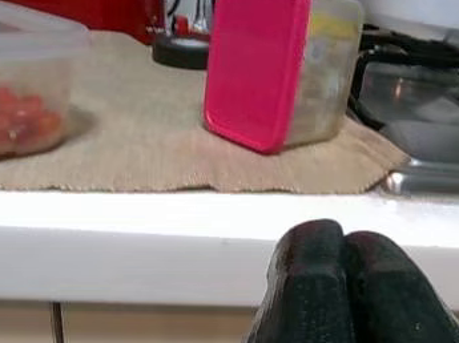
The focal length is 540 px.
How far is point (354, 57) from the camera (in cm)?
32.9
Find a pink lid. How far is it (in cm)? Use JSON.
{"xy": [262, 8], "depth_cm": 28.2}
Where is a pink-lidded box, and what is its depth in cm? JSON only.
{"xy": [286, 39], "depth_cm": 27.6}
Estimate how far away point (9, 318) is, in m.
0.24
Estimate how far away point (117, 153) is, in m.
0.28
